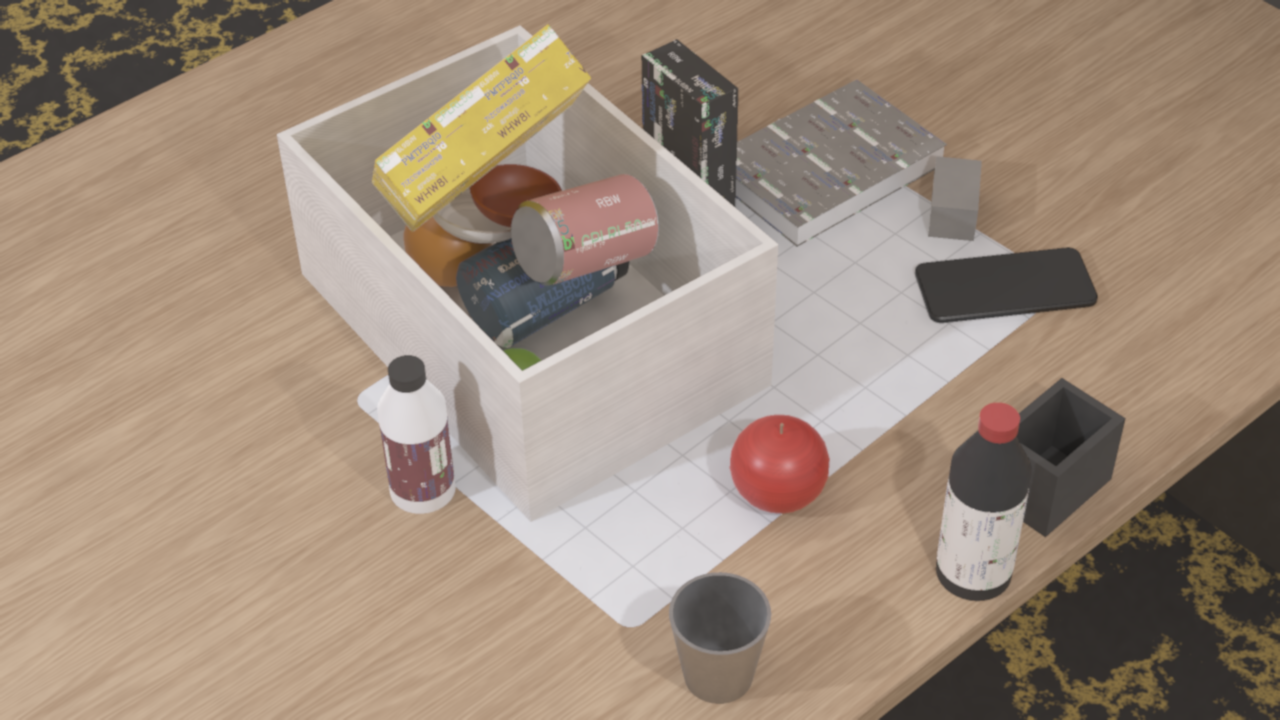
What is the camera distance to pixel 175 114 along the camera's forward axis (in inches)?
82.22

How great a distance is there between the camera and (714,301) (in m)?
1.681

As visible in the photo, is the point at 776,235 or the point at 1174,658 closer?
the point at 776,235

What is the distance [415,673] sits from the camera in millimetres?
1600

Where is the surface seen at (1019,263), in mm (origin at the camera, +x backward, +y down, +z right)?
(-1904, -90, 355)

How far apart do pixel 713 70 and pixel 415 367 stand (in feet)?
1.411

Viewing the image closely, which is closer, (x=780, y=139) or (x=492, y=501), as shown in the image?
(x=492, y=501)

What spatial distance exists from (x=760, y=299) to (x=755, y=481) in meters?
0.161

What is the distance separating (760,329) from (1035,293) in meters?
0.293

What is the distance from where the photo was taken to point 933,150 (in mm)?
1992

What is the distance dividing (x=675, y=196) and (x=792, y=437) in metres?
0.255

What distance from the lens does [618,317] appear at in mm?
1869

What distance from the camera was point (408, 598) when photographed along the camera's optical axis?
1652mm

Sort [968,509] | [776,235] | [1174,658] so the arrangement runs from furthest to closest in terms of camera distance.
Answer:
[1174,658] → [776,235] → [968,509]

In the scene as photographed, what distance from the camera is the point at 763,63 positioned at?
7.002 ft

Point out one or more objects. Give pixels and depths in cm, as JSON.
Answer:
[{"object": "bottle", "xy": [415, 438], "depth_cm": 164.6}]

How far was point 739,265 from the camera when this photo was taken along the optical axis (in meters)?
1.672

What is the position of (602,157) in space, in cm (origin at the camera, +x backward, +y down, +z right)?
(-186.5, -18.6, -3.4)
